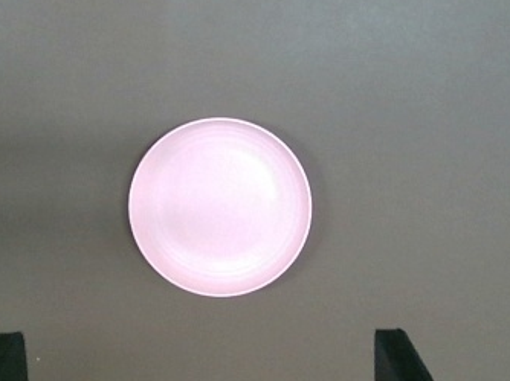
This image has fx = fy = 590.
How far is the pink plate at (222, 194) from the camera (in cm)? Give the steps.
True size ≈ 19.6 cm
Edges: (129, 207), (310, 207)
Size in the image = 310 − 129 = 181 px
Depth = focal length × true size ÷ size in the image = 590 × 19.6 ÷ 181 = 63.9 cm
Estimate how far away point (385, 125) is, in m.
0.648
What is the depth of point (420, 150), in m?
0.650
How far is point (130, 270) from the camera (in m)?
0.670
